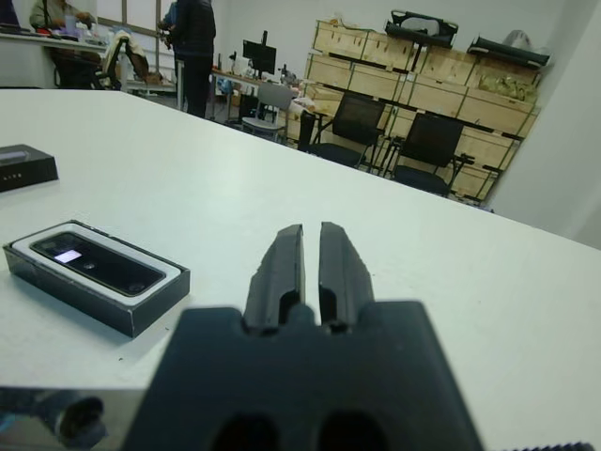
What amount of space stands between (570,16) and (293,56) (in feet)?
10.162

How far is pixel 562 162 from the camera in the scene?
206.4 centimetres

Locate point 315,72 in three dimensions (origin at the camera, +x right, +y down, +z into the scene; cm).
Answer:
(5.6, -187.1, 309.4)

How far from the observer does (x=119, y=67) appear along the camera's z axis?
255.4 centimetres

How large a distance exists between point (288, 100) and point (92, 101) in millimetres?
2615

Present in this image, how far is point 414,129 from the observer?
2.536m

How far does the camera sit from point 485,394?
18.7 cm

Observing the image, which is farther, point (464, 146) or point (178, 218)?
point (464, 146)

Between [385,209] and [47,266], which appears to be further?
[385,209]

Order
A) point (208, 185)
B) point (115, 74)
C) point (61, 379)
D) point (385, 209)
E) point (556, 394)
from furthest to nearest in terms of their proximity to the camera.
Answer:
point (115, 74), point (385, 209), point (208, 185), point (556, 394), point (61, 379)

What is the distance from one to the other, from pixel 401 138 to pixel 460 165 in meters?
0.625

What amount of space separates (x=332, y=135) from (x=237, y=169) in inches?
109.52

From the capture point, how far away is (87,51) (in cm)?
251.1

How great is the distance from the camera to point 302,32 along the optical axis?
379.0cm

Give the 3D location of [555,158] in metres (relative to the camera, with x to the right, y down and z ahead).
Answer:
(1.891, -0.638, 2.114)

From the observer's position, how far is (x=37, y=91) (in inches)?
24.15

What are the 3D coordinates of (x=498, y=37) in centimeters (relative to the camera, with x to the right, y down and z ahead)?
(174.7, -189.5, 253.1)

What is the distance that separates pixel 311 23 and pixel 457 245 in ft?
14.487

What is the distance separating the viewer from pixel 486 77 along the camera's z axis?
257.6cm

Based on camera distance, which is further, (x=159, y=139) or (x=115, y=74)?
(x=115, y=74)

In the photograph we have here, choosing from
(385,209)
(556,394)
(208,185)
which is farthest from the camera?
(385,209)

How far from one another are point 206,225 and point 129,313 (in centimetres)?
14.9

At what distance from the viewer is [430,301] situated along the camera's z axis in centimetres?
26.5
